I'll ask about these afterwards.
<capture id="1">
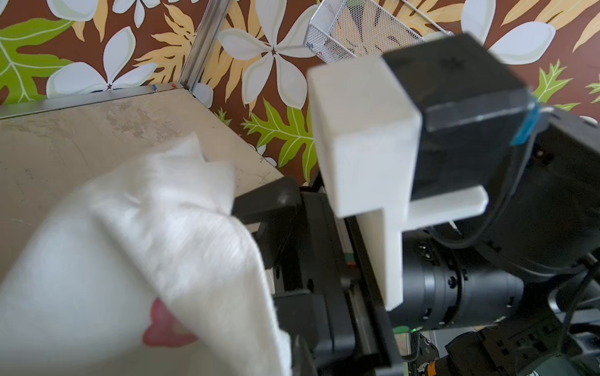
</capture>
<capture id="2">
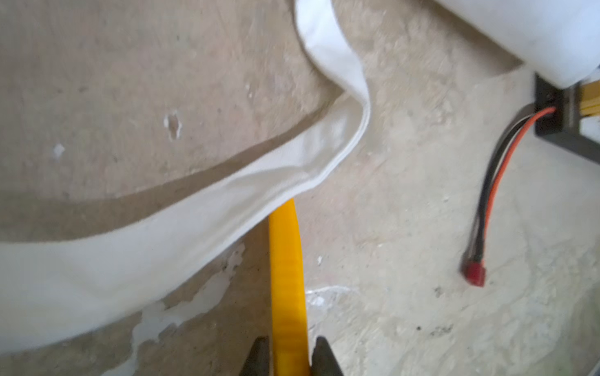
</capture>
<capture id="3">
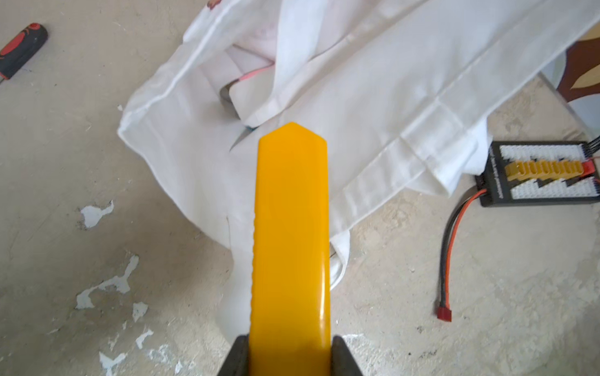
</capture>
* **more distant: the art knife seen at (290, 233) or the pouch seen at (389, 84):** The pouch.
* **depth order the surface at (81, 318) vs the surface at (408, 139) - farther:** The surface at (81, 318).
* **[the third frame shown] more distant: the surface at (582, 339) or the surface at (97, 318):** The surface at (582, 339).
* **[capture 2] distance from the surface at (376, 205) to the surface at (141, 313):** 116 mm.
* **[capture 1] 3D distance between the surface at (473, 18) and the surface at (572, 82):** 207 mm.
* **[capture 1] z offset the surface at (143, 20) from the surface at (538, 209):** 380 mm.
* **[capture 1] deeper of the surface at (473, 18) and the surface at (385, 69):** The surface at (473, 18).
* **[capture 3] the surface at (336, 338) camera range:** 90 mm.
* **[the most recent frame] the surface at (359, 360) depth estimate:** 251 mm.
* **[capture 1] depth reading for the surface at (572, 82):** 517 mm.
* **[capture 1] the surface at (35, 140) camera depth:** 347 mm.
